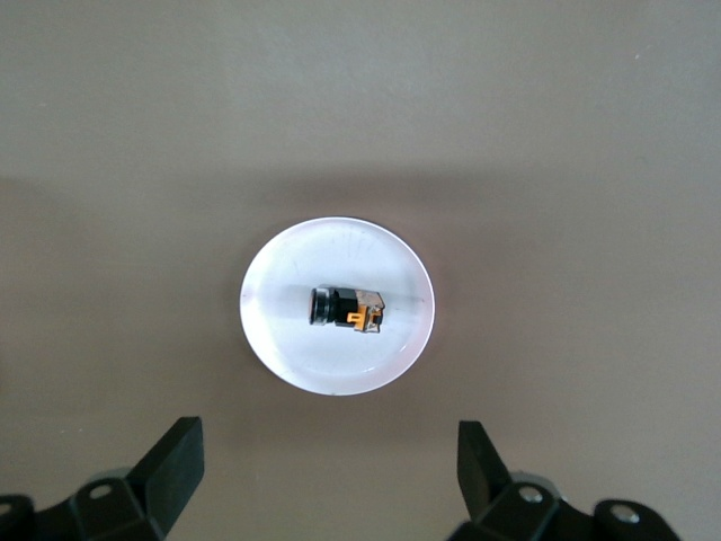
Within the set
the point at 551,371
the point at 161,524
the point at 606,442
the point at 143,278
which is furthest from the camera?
the point at 606,442

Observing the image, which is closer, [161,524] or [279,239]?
[161,524]

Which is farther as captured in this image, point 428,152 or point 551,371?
point 551,371

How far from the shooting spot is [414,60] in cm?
36.6

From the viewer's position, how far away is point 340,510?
0.521 meters

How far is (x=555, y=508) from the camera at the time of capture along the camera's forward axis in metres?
0.100

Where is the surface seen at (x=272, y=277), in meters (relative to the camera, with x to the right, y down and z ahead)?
(-0.088, 0.005, 0.423)

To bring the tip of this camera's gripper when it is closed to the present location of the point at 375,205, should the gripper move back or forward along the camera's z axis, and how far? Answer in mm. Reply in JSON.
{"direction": "forward", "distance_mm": 242}

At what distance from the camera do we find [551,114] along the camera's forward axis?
38.0 centimetres

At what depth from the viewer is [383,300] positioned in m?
0.433

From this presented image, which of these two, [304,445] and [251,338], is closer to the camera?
[251,338]

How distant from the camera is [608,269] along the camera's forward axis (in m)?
0.427

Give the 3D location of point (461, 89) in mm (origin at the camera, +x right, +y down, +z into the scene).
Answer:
(84, -158, 374)

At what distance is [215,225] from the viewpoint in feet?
1.347

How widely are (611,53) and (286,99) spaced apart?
0.913 ft

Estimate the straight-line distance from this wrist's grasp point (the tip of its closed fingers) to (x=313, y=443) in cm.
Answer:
35.5

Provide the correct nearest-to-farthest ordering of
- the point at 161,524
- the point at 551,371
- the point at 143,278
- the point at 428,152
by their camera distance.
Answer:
the point at 161,524
the point at 428,152
the point at 143,278
the point at 551,371

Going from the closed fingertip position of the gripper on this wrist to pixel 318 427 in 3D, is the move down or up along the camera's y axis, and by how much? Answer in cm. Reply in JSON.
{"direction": "down", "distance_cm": 11.2}

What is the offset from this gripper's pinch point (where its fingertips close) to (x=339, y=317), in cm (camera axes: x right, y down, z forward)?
(-1.1, -1.9, 23.4)

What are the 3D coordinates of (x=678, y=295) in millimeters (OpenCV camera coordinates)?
(318, 23, 436)

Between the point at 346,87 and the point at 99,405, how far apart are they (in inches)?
16.58

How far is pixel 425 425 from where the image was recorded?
483 mm

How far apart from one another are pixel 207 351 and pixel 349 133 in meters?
0.262

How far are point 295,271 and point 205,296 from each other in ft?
0.314

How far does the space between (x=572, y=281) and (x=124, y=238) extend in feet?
1.436

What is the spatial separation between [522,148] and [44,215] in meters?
0.446

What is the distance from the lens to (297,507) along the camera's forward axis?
519 mm
